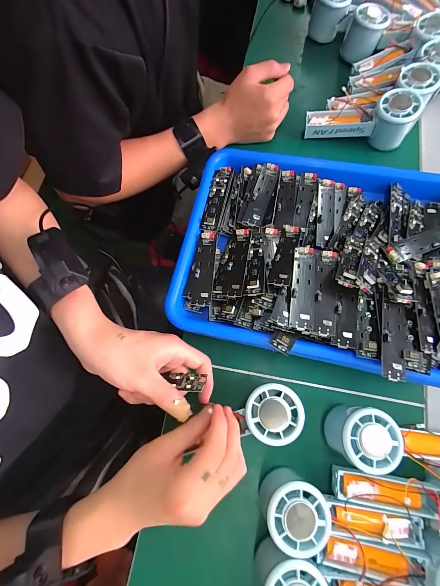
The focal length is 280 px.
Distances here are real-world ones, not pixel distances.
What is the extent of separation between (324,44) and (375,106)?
233 millimetres

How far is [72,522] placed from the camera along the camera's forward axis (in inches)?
9.58

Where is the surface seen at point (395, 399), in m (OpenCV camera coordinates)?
(0.208, 0.126, 0.332)

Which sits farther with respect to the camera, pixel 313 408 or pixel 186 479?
pixel 313 408

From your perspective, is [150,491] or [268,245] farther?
[268,245]

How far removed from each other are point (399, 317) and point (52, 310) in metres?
0.346

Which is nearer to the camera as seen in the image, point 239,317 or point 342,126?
point 239,317

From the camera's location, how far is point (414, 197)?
14.35 inches

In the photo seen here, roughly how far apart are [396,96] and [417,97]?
2.7cm

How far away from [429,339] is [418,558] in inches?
7.94

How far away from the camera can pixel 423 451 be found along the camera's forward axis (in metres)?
0.292

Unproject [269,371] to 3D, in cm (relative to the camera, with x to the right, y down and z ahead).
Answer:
(6.1, 9.8, 35.0)

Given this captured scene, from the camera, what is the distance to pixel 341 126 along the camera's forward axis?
422mm

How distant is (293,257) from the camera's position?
0.318 meters

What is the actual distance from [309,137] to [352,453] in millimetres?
439

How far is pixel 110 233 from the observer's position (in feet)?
2.239

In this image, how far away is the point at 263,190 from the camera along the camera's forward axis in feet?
1.201

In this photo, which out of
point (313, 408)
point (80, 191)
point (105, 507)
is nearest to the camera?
point (105, 507)

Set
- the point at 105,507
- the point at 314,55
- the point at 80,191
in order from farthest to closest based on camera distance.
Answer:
the point at 314,55, the point at 80,191, the point at 105,507

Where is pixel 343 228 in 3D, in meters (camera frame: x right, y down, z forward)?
(0.154, -0.080, 0.349)

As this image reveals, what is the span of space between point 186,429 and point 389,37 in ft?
2.177

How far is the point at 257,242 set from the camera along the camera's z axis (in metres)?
0.345

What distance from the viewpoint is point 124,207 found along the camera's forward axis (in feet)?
2.156
